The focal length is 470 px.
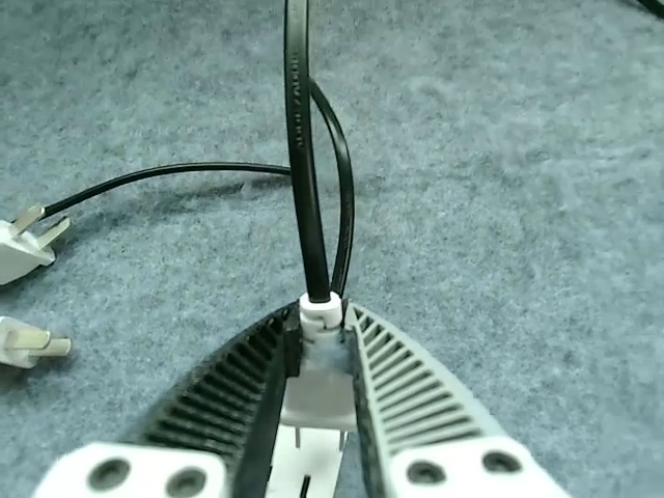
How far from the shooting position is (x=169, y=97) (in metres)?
0.21

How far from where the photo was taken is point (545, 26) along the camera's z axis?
0.721 feet

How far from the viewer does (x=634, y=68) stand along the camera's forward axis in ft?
0.69

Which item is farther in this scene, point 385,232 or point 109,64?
point 109,64

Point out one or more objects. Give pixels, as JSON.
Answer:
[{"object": "white plug", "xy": [316, 392]}, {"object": "springy cord", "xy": [302, 157]}]

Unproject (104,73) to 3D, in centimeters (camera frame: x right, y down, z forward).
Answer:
(-10.6, -8.2, 21.8)

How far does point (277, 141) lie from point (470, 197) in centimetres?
8.5

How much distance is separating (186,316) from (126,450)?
106 mm

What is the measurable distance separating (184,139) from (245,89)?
3.6 cm

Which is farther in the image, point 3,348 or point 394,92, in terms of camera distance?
point 394,92

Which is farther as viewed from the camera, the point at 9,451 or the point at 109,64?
the point at 109,64

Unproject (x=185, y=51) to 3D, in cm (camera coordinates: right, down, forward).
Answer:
(-6.9, -9.3, 22.1)

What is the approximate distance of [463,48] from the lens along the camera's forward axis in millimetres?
217

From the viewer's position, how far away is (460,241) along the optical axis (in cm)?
18.5

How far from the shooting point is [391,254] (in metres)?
0.18

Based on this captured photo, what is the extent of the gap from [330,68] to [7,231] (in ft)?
0.48

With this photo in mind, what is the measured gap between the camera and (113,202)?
0.641 ft

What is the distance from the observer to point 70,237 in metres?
0.19
